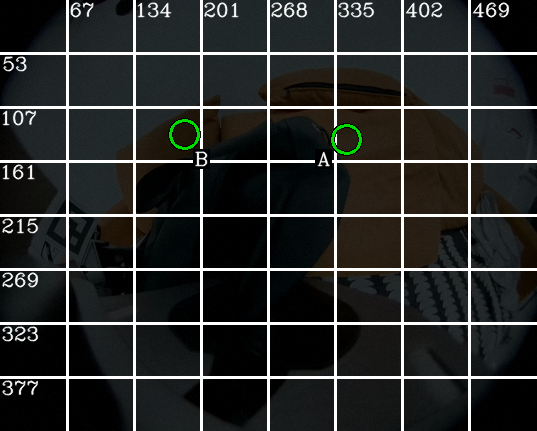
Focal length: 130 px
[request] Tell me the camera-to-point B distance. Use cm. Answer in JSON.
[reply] {"answer_cm": 22}
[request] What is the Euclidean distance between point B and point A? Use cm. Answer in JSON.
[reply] {"answer_cm": 31}
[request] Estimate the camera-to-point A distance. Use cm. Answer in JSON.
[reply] {"answer_cm": 16}
